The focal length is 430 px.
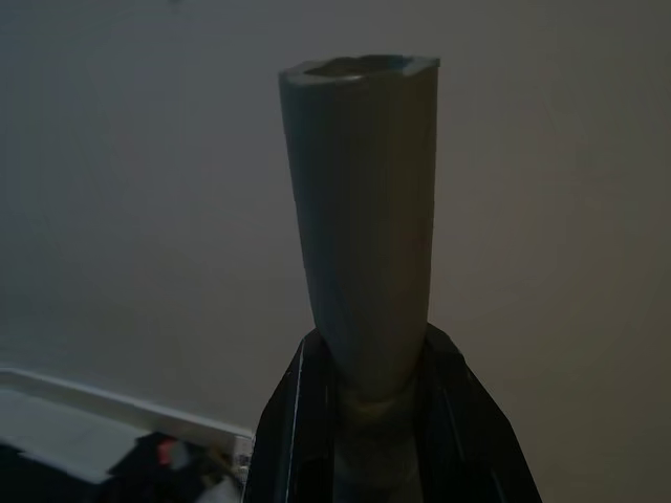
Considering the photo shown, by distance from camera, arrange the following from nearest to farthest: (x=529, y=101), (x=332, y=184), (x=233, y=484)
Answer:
(x=332, y=184) < (x=529, y=101) < (x=233, y=484)

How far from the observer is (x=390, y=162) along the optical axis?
0.060m

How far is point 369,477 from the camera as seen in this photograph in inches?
3.49

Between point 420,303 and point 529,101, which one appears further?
point 529,101

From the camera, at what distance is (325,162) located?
0.060m

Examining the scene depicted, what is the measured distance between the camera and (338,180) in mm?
61

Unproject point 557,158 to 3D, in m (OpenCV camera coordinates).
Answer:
(0.232, -0.091, 0.441)

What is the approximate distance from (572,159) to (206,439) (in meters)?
0.882

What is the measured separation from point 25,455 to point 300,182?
1270 millimetres

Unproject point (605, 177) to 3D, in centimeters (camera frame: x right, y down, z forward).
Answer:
(27.6, -6.9, 43.0)

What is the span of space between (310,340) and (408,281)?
2.8 cm

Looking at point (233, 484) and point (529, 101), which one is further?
point (233, 484)

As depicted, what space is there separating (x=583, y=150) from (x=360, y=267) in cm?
45.0

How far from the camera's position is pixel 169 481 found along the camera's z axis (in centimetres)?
86.9

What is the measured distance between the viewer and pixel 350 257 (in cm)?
6.6

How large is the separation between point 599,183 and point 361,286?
0.459 m

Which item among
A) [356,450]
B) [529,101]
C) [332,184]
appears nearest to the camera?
[332,184]

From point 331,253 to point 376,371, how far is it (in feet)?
0.089

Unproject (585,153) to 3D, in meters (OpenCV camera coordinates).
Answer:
(0.255, -0.093, 0.428)

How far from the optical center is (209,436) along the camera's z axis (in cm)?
91.8

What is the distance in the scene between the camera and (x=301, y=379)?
2.85 inches

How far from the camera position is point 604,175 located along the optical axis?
0.430 meters

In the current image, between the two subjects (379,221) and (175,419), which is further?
(175,419)
